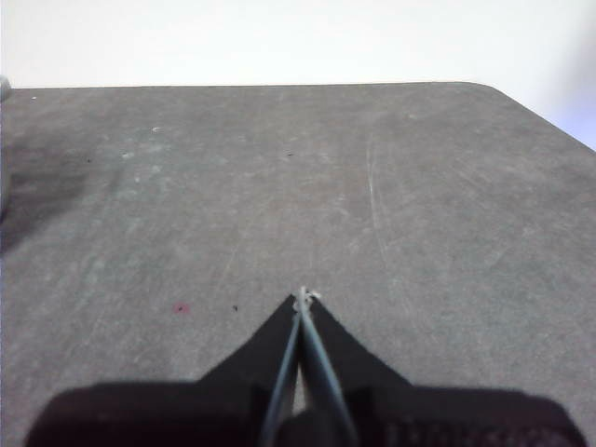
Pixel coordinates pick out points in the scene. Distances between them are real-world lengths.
The vector from the spot at 389,241 to the spot at 511,246 has a length of 10.2 cm.
Measured from the camera, the spot at 521,183 is 45.0 cm away.
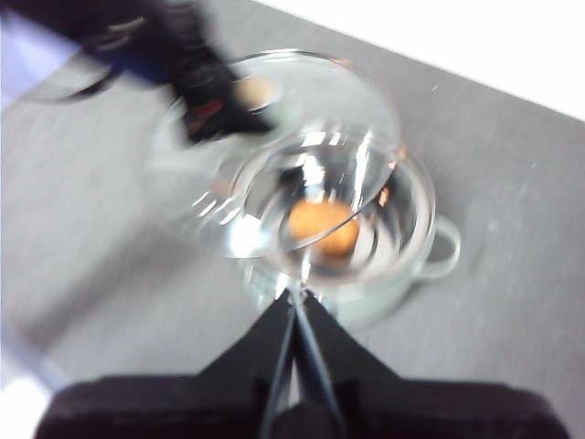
The vector from the spot at 116,69 to the spot at 568,279 has a length of 58.4 cm.
Measured from the camera, the spot at 508,37 is 65.5 cm away.
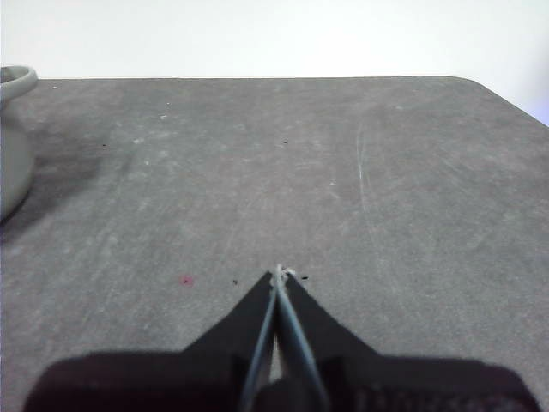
The vector from the spot at 359,108 to the spot at 285,87 has a length of 15.3 cm.
Measured from the camera, the spot at 285,87 is 68.9 cm away.
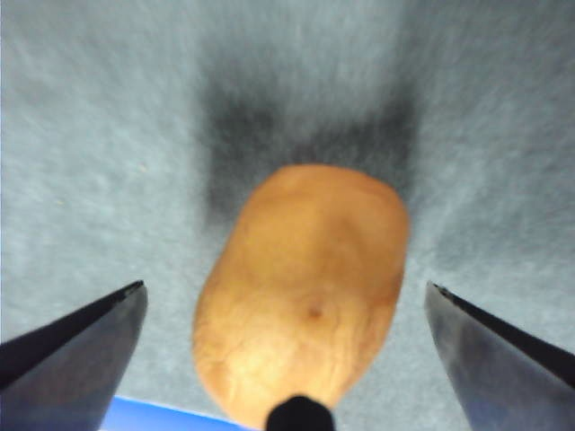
The vector from the spot at 4,215 to the spot at 229,334 has a length of 13.1 cm.
Measured from the camera, the spot at 511,165 is 13.6 cm away.
